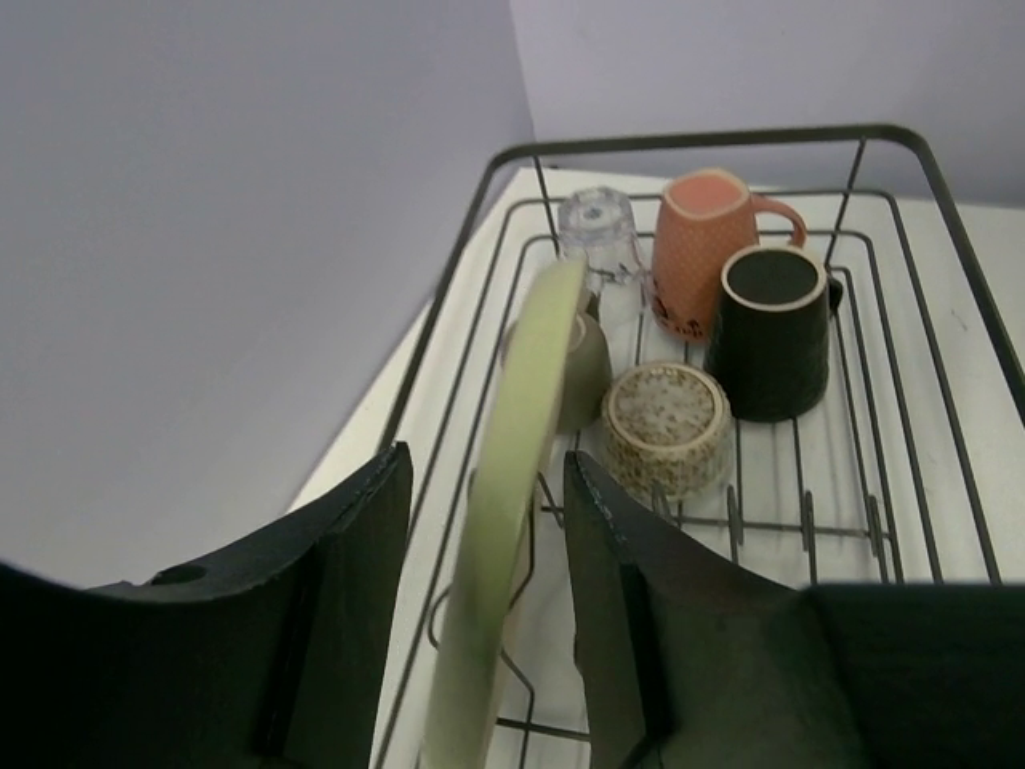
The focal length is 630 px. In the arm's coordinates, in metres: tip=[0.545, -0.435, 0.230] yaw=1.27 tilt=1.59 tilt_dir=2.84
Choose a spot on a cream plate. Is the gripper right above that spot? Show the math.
Cream plate: pixel (513, 465)
Spot straight below the gripper: (488, 470)
Offset right in the image ≈ 0.006 m
Offset up in the image ≈ 0.000 m
Image right, in the arm's axes = (cos(yaw), sin(yaw)) = (cos(1.27), sin(1.27)) = (0.296, 0.955)
Image up, in the arm's axes = (-sin(yaw), cos(yaw)) = (-0.955, 0.296)
Move = offset right × image right + offset up × image up = 0.006 × (0.296, 0.955) + 0.000 × (-0.955, 0.296) = (0.002, 0.006) m
New position = tip + move = (0.545, -0.435) + (0.002, 0.006) = (0.547, -0.429) m
Distance to move = √(0.002² + 0.006²) = 0.006 m
Lined up (within 0.02 m)? 0.006 < 0.02, so yes
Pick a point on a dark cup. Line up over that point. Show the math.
Dark cup: pixel (774, 321)
Spot straight below the gripper: (488, 470)
Offset right in the image ≈ 0.112 m
Offset up in the image ≈ 0.141 m
Image right, in the arm's axes = (cos(yaw), sin(yaw)) = (cos(1.27), sin(1.27)) = (0.296, 0.955)
Image up, in the arm's axes = (-sin(yaw), cos(yaw)) = (-0.955, 0.296)
Move = offset right × image right + offset up × image up = 0.112 × (0.296, 0.955) + 0.141 × (-0.955, 0.296) = (-0.102, 0.149) m
New position = tip + move = (0.545, -0.435) + (-0.102, 0.149) = (0.443, -0.286) m
Distance to move = √((-0.102)² + 0.149²) = 0.181 m
Lined up before moving (within 0.02 m)? 0.181 ≥ 0.02, so no
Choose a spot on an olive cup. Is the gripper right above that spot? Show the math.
Olive cup: pixel (588, 372)
Spot straight below the gripper: (488, 470)
Offset right in the image ≈ 0.019 m
Offset up in the image ≈ 0.149 m
Image right, in the arm's axes = (cos(yaw), sin(yaw)) = (cos(1.27), sin(1.27)) = (0.296, 0.955)
Image up, in the arm's axes = (-sin(yaw), cos(yaw)) = (-0.955, 0.296)
Move = offset right × image right + offset up × image up = 0.019 × (0.296, 0.955) + 0.149 × (-0.955, 0.296) = (-0.137, 0.062) m
New position = tip + move = (0.545, -0.435) + (-0.137, 0.062) = (0.408, -0.373) m
Distance to move = √((-0.137)² + 0.062²) = 0.150 m
Lined up (within 0.02 m)? 0.150 ≥ 0.02, so no
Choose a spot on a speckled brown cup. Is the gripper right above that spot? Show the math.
Speckled brown cup: pixel (665, 425)
Spot straight below the gripper: (488, 470)
Offset right in the image ≈ 0.055 m
Offset up in the image ≈ 0.110 m
Image right, in the arm's axes = (cos(yaw), sin(yaw)) = (cos(1.27), sin(1.27)) = (0.296, 0.955)
Image up, in the arm's axes = (-sin(yaw), cos(yaw)) = (-0.955, 0.296)
Move = offset right × image right + offset up × image up = 0.055 × (0.296, 0.955) + 0.110 × (-0.955, 0.296) = (-0.089, 0.085) m
New position = tip + move = (0.545, -0.435) + (-0.089, 0.085) = (0.456, -0.350) m
Distance to move = √((-0.089)² + 0.085²) = 0.123 m
Lined up (within 0.02 m)? 0.123 ≥ 0.02, so no
